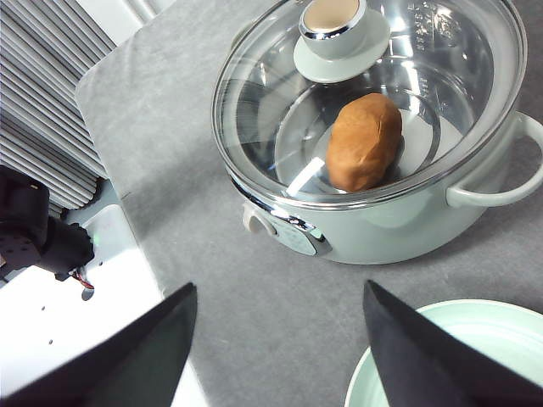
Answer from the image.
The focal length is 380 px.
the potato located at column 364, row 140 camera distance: 31.3 cm
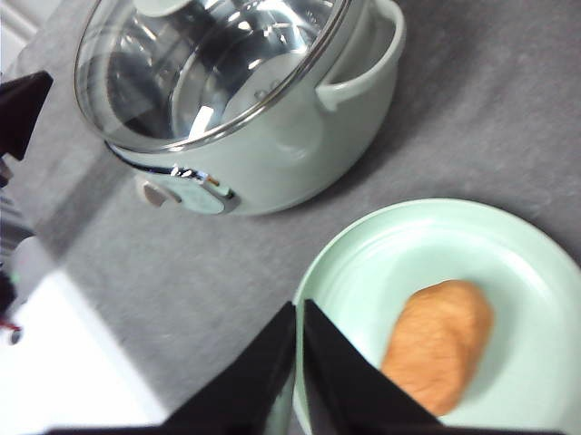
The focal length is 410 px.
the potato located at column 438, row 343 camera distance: 24.0 cm
